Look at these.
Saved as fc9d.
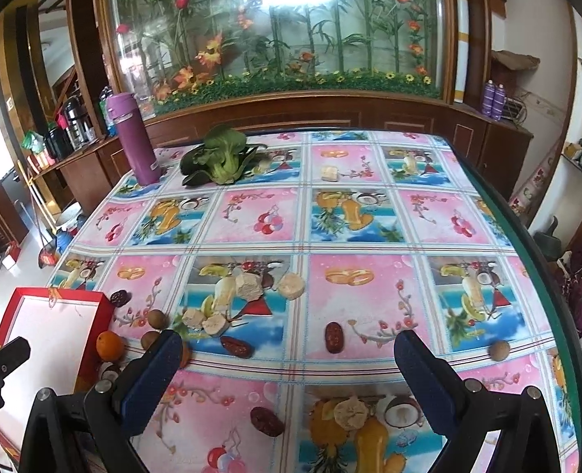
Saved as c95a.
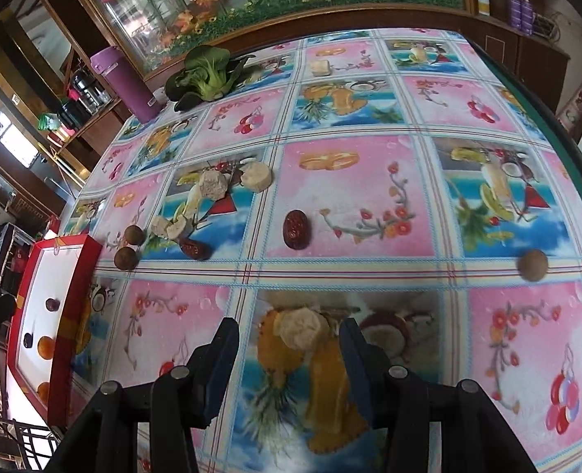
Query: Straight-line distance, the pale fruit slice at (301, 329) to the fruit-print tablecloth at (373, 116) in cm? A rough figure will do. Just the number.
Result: 23
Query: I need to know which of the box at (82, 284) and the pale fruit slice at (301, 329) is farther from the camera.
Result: box
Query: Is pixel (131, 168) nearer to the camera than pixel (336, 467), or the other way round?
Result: pixel (336, 467)
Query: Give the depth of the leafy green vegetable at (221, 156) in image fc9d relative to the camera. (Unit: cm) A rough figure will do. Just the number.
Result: 40
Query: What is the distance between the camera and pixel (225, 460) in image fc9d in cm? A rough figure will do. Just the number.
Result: 14
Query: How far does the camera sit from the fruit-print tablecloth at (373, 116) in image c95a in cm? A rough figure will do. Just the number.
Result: 24
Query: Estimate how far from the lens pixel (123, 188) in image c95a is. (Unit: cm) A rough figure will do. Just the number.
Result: 33
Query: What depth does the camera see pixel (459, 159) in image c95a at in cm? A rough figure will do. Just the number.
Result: 18
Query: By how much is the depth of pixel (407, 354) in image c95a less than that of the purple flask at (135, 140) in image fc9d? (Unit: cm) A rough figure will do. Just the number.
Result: 31
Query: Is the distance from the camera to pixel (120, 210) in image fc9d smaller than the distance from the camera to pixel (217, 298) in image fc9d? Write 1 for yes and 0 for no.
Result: 0
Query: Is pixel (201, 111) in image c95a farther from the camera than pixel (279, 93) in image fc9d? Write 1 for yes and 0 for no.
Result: 0
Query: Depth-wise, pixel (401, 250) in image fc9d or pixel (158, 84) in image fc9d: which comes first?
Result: pixel (401, 250) in image fc9d
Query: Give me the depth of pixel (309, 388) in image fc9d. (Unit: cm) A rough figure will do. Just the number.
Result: 19
